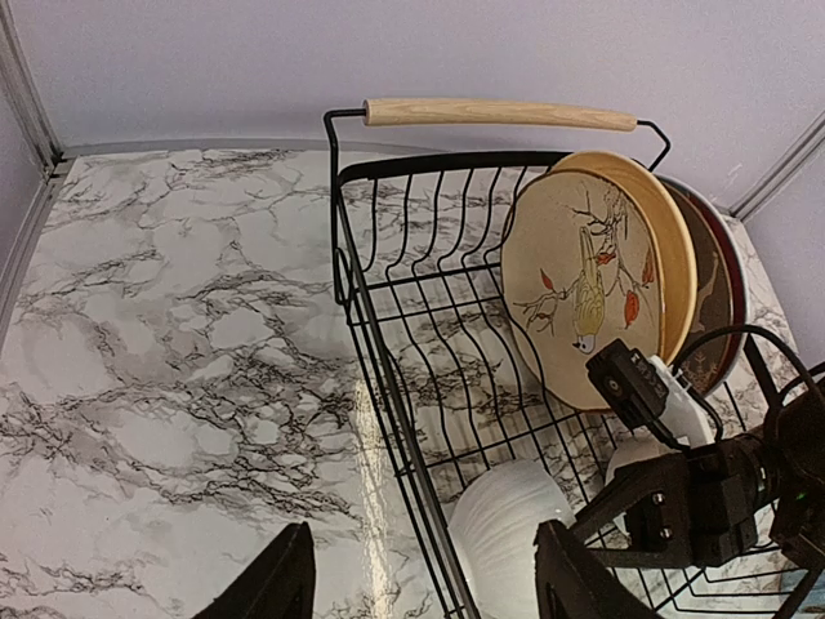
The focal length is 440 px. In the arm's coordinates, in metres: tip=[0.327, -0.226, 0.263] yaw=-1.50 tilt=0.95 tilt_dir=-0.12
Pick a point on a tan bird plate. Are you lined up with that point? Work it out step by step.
Tan bird plate: at (580, 254)
Spot straight below the gripper: (346, 541)
Gap right in the image: about 0.164 m
Gap up in the image: about 0.207 m
Image right, in the arm's axes = (cos(yaw), sin(yaw)) = (cos(-1.50), sin(-1.50)) = (0.071, -0.997)
Image up, in the arm's axes = (-sin(yaw), cos(yaw)) = (0.997, 0.071)
Move = gap right * image right + gap up * image up = 0.164 * (0.071, -0.997) + 0.207 * (0.997, 0.071) = (0.218, -0.149) m
Goal = tip + move = (0.327, -0.226) + (0.218, -0.149) = (0.545, -0.375) m
Distance to move = sqrt(0.218^2 + (-0.149)^2) = 0.264 m
Lined up (within 0.02 m)? 0.264 >= 0.02, so no
